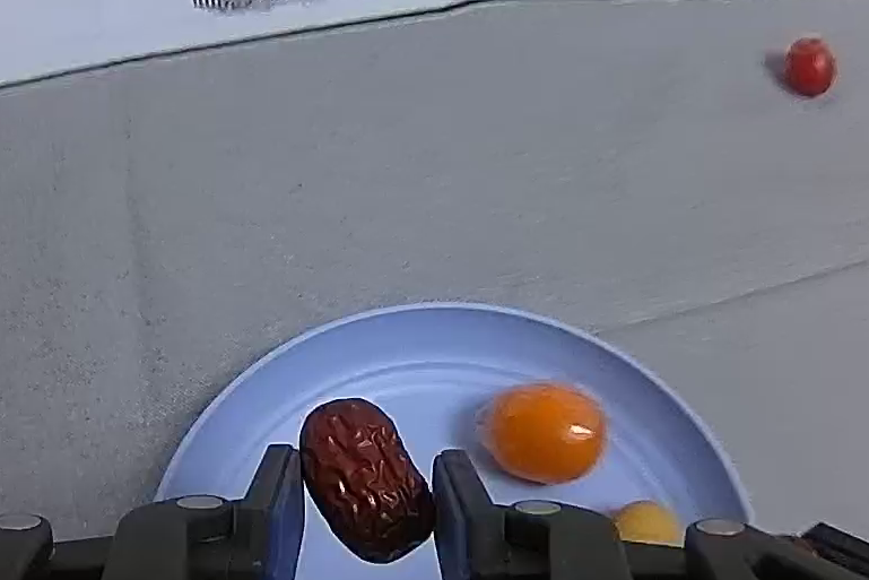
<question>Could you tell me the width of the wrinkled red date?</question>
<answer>0.018 m</answer>
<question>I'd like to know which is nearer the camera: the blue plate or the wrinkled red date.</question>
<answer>the wrinkled red date</answer>
